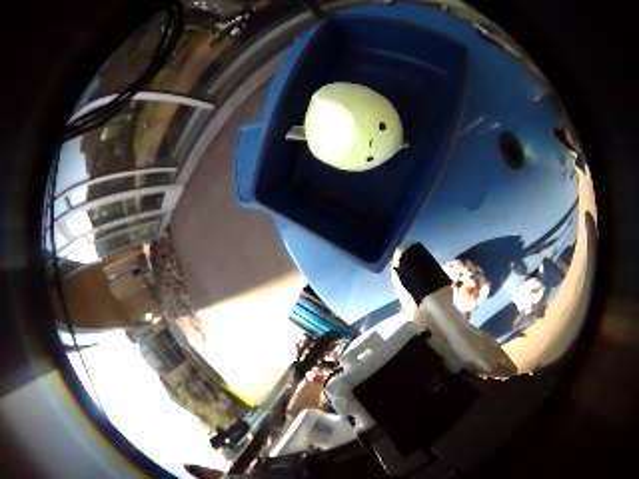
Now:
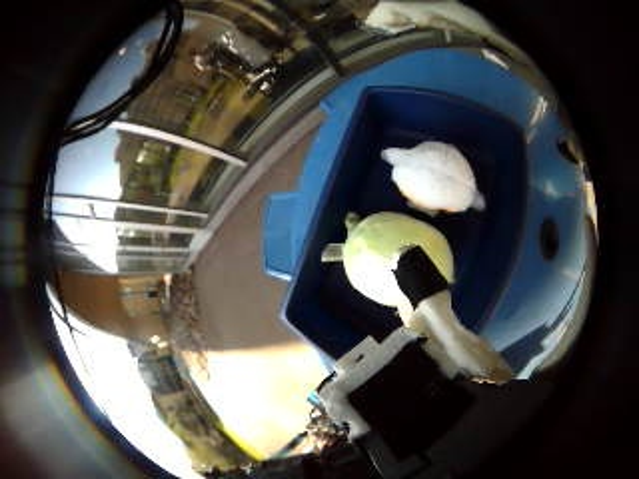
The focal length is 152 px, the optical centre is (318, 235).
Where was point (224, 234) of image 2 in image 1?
[195, 186]
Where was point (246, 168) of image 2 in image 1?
[214, 111]
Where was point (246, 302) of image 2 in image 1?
[225, 249]
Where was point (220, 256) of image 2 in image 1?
[194, 208]
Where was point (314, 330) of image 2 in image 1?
[281, 207]
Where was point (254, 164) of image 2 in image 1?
[222, 106]
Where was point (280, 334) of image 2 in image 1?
[262, 272]
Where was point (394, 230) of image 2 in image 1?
[340, 89]
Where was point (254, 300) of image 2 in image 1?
[233, 245]
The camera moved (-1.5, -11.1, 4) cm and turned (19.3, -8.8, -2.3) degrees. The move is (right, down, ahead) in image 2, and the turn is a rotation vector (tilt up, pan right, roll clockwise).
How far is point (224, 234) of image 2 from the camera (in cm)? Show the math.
In image 1: (195, 186)
Lens distortion: too large to triangulate
Depth by eye ≈ 203.1 cm
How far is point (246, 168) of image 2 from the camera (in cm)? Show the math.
In image 1: (214, 111)
Lens distortion: too large to triangulate
Depth by eye ≈ 141.3 cm
